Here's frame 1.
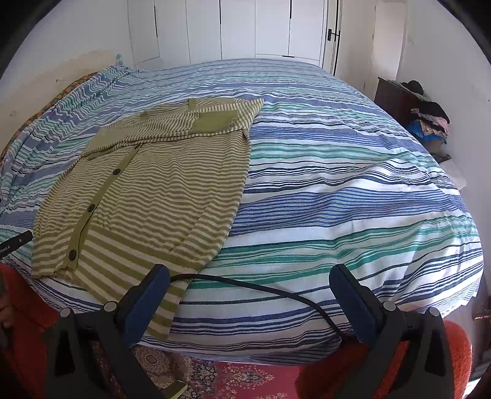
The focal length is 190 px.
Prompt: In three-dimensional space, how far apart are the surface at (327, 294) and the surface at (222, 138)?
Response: 299 mm

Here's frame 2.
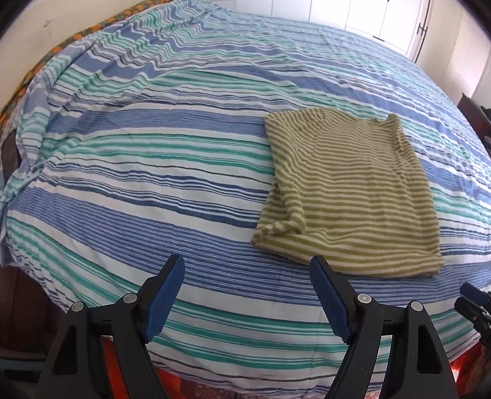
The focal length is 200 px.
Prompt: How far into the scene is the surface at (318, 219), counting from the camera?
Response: 183 mm

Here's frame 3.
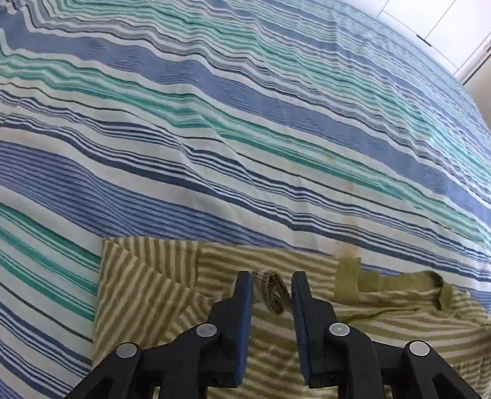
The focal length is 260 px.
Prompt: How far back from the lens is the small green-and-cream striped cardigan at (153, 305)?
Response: 160 mm

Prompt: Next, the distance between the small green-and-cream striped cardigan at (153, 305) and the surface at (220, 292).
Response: 47 mm

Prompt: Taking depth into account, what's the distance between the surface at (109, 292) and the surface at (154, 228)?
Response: 59 mm

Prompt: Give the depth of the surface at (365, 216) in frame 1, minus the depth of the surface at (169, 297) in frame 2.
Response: 108 mm

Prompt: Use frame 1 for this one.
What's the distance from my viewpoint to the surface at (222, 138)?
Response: 326 mm

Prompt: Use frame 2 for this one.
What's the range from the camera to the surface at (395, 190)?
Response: 203 mm

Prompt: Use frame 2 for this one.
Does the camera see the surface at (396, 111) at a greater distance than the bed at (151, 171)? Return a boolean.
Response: True

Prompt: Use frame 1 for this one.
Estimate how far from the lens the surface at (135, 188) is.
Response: 231 mm

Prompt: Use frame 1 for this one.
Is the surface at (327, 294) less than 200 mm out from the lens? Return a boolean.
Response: True

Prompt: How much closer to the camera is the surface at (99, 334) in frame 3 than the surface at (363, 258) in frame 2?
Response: 25 mm

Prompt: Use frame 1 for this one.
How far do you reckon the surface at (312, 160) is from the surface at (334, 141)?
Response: 96 mm

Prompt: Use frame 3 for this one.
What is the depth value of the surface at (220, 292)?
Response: 174 mm

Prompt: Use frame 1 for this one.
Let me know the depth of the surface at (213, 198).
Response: 217 mm

